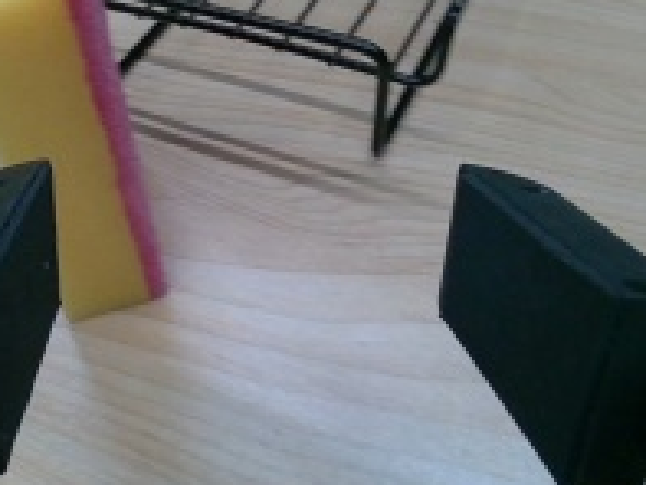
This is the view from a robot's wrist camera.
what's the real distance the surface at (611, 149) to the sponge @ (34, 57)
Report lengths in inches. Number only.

7.3

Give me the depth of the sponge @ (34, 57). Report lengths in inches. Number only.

5.1

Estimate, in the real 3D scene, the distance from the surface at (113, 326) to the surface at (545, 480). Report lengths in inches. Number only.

4.6

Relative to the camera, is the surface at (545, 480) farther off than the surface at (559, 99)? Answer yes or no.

No.

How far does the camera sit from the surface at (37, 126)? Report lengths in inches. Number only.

5.6

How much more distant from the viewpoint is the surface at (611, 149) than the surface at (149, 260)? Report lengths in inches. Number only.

2.2

